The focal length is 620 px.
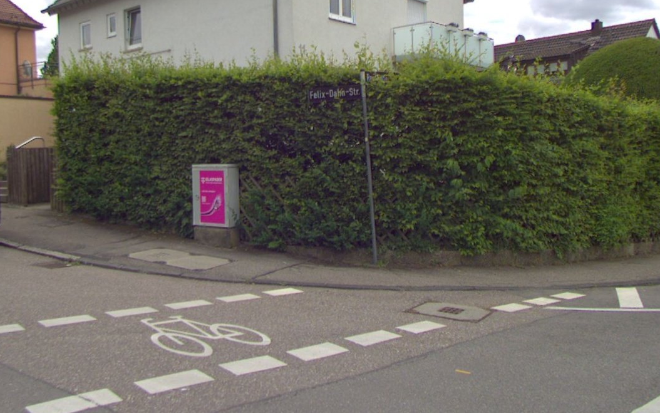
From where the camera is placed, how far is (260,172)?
9.85 m

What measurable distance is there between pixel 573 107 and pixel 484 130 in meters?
2.39

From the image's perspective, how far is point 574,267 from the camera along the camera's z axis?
34.5 feet

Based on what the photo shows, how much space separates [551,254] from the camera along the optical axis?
1096 centimetres

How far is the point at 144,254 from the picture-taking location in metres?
9.18

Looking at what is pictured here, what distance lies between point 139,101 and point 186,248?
112 inches

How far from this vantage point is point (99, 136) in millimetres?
11462

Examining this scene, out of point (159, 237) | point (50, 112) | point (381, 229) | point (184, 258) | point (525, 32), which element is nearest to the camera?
point (184, 258)

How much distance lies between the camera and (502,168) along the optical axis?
9.95 metres

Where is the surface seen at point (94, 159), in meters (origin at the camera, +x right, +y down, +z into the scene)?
(-4.59, -0.87, 11.65)

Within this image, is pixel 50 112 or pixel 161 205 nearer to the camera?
pixel 161 205

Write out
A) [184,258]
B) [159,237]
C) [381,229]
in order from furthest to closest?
[159,237], [381,229], [184,258]

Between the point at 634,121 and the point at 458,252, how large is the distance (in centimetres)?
492

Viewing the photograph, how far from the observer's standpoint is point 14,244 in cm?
974

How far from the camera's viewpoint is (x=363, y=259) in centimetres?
966

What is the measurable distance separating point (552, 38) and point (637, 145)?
36003mm

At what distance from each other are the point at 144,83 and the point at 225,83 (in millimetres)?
1716

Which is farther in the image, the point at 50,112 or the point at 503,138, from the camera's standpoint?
the point at 50,112

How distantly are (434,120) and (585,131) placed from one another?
365 cm

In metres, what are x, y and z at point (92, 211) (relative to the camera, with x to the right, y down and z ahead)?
(-4.67, 0.11, 11.84)

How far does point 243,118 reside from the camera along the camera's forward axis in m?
10.3

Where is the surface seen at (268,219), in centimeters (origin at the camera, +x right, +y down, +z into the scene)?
(-99, 20, 980)

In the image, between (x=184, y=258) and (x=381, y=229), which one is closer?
(x=184, y=258)
